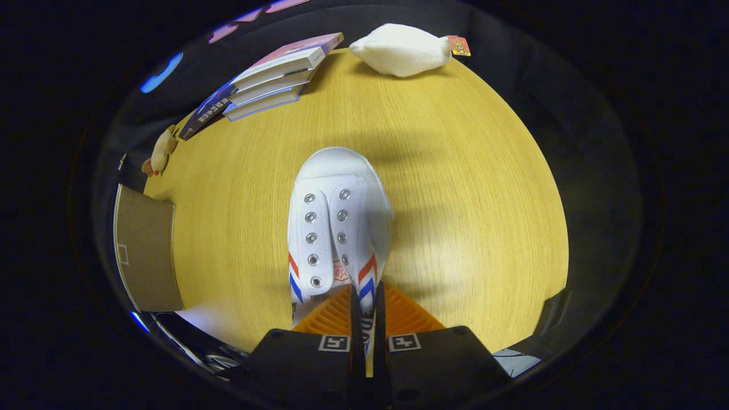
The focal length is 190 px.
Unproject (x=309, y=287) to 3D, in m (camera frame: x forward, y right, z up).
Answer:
(0.124, -0.045, -0.065)

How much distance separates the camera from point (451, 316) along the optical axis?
0.459ft

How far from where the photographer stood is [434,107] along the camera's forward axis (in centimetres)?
20.8

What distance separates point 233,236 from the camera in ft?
0.600

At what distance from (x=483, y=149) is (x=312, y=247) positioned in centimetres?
21.8

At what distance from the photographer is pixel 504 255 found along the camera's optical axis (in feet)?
0.487

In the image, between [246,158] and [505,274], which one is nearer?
[505,274]

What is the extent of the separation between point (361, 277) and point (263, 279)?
118 millimetres

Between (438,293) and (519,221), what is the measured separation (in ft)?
0.405

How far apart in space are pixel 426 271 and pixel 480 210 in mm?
87

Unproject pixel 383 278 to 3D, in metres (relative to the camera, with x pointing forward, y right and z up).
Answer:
(0.156, 0.012, -0.068)

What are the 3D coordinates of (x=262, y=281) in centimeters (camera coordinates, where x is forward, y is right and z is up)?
(16.2, -11.5, -8.4)

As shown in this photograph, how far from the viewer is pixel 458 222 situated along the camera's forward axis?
0.163m

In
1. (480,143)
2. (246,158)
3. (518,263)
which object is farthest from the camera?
(246,158)

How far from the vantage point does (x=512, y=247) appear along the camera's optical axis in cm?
14.9

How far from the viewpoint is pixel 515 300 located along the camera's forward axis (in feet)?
0.443

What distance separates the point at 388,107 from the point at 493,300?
0.955 ft

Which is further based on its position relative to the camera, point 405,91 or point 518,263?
point 405,91

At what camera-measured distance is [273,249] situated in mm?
171

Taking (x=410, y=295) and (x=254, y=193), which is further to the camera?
(x=254, y=193)

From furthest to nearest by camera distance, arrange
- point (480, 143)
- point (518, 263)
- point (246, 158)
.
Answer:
point (246, 158) → point (480, 143) → point (518, 263)

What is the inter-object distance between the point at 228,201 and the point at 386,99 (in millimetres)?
274

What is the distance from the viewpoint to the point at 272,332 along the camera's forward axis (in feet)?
0.205
